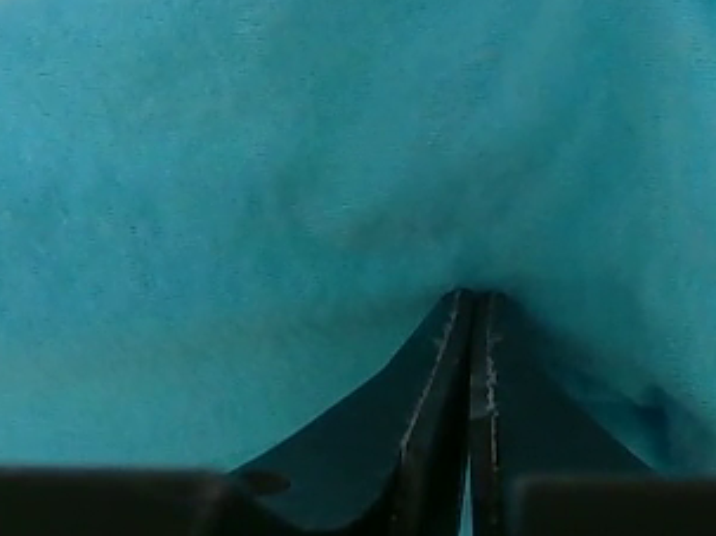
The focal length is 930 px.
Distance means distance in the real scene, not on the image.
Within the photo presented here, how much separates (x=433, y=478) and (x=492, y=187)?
0.061 m

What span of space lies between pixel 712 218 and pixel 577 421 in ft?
0.123

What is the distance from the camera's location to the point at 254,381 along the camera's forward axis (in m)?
0.151

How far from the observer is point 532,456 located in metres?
0.083

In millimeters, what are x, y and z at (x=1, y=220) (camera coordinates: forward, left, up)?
(144, 51, 7)

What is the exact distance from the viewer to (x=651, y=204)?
11.8 cm

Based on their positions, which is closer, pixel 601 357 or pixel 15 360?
pixel 601 357

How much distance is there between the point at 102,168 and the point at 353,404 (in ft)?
0.200

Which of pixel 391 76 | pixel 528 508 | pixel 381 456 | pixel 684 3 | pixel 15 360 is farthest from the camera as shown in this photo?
pixel 15 360

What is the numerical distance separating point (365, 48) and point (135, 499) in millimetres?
102

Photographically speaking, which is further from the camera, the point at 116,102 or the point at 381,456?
the point at 116,102

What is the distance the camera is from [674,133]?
0.370ft

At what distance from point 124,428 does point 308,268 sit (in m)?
0.042

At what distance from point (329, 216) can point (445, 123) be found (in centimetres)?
2.2

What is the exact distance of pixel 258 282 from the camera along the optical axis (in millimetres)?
144

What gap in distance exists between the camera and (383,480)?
78 millimetres

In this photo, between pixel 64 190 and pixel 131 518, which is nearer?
pixel 131 518

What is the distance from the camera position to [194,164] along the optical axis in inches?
5.45

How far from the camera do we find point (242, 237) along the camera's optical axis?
0.141 metres

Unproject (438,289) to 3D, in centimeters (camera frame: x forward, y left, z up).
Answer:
(14.0, -1.2, -0.3)

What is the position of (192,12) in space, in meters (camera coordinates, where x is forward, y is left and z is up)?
(0.132, 0.023, 0.035)

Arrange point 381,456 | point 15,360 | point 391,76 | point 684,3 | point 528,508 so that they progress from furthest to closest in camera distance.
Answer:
1. point 15,360
2. point 391,76
3. point 684,3
4. point 381,456
5. point 528,508

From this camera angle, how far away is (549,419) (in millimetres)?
93
